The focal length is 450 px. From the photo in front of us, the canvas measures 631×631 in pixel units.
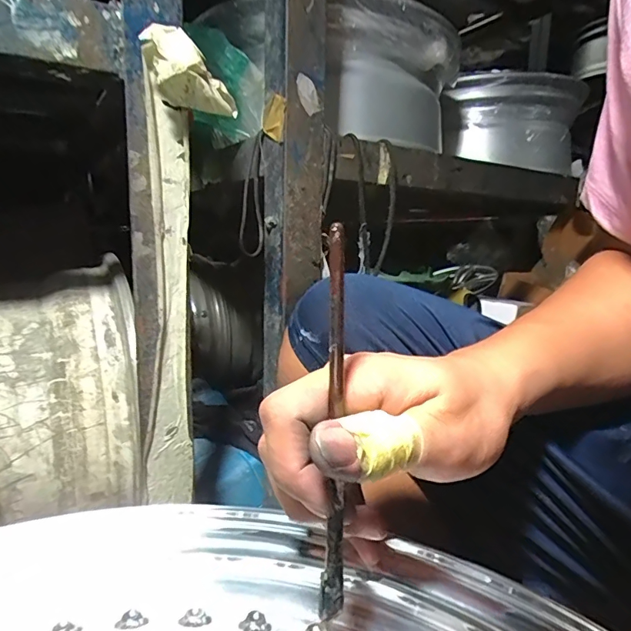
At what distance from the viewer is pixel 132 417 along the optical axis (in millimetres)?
452

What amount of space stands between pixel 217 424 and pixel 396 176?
15.92 inches

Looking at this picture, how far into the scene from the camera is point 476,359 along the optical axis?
0.758 ft

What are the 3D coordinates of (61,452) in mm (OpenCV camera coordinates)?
(-242, 130, 432)

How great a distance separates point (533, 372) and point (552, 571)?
6.58 inches

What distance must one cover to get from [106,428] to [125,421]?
17 millimetres

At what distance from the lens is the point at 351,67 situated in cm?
62.3

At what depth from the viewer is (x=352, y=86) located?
630mm

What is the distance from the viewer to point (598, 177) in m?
0.340

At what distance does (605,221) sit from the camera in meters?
0.339

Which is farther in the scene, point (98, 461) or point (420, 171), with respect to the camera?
point (420, 171)

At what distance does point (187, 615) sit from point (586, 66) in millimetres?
2753

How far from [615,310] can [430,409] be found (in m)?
0.191

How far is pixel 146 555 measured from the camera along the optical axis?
23.1 cm

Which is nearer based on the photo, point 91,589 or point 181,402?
point 91,589

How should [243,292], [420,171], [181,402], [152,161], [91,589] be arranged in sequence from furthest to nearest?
1. [243,292]
2. [420,171]
3. [181,402]
4. [152,161]
5. [91,589]

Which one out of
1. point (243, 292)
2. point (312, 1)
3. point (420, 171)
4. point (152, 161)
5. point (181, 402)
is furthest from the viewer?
point (243, 292)

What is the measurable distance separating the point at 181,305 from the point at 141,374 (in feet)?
0.221

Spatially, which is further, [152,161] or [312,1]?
[312,1]

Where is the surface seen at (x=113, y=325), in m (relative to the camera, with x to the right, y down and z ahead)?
(-0.211, 0.010, 0.472)

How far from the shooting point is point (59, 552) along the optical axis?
0.226 meters

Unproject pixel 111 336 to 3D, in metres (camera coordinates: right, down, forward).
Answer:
(-0.210, 0.022, 0.464)

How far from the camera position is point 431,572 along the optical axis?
215mm
